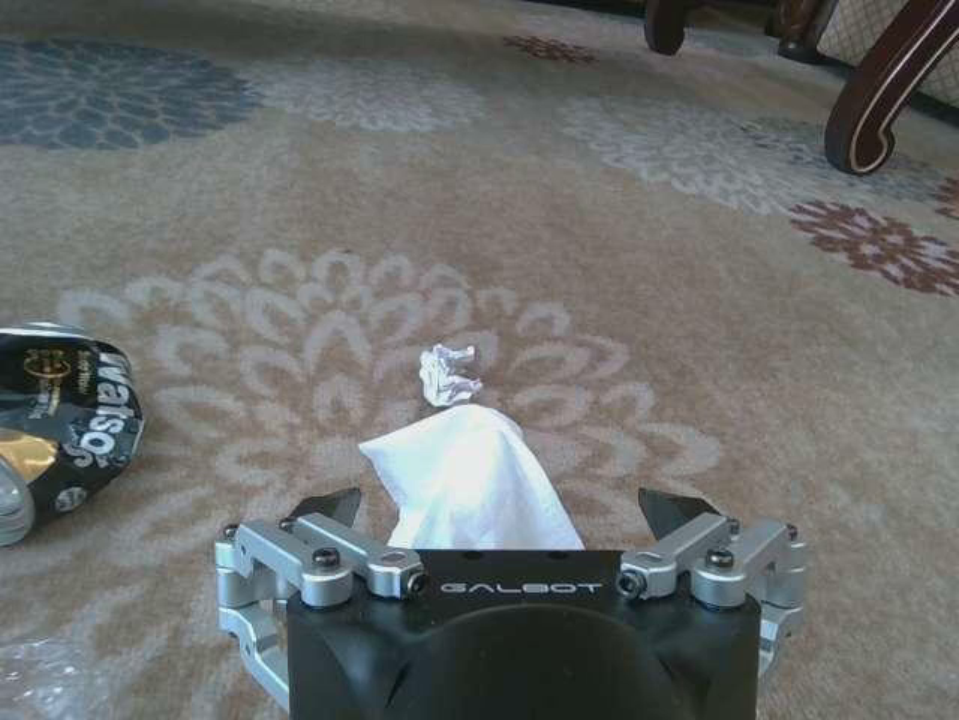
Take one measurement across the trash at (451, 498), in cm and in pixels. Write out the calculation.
True size: about 6.7 cm
Edges: (400, 515), (543, 470)
Apparent size = sqrt((543 - 400)^2 + (515 - 470)^2) = 150 px
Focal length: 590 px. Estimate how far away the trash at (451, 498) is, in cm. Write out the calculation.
Depth = focal length * true size / apparent size = 590 * 6.7 / 150 = 26.4 cm
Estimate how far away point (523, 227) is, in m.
0.55
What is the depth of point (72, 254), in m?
0.41
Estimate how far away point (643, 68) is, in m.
1.20
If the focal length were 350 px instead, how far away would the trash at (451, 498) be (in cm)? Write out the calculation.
Depth = focal length * true size / apparent size = 350 * 6.7 / 150 = 15.6 cm
